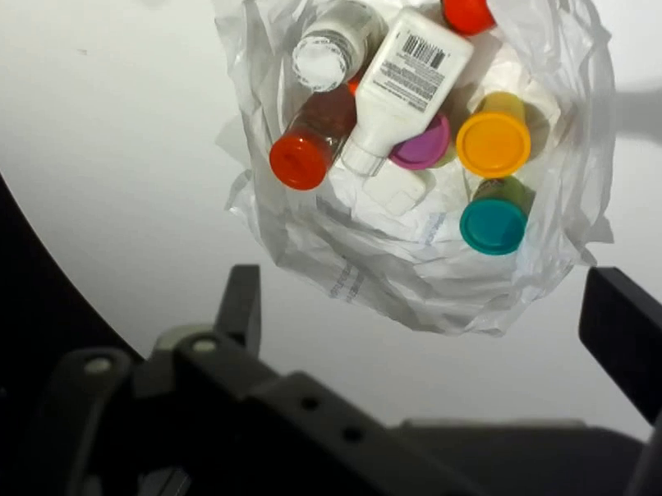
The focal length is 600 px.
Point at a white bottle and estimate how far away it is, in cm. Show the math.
Location: (422, 57)
Edge pixels: (356, 172), (439, 25)
Apparent size = sqrt((439 - 356)^2 + (172 - 25)^2) = 169 px
Actual size: about 12.2 cm
Depth = focal length * actual size / apparent size = 600 * 12.2 / 169 = 43.3 cm
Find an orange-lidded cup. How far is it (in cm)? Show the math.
Location: (491, 135)
Edge pixels: (485, 97), (499, 178)
Apparent size = sqrt((499 - 485)^2 + (178 - 97)^2) = 82 px
Actual size: about 6.1 cm
Depth = focal length * actual size / apparent size = 600 * 6.1 / 82 = 44.6 cm
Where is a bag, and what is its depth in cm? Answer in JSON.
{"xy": [448, 289], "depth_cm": 54.5}
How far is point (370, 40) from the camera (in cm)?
43.6
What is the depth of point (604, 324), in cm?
14.8
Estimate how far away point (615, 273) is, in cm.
14.7
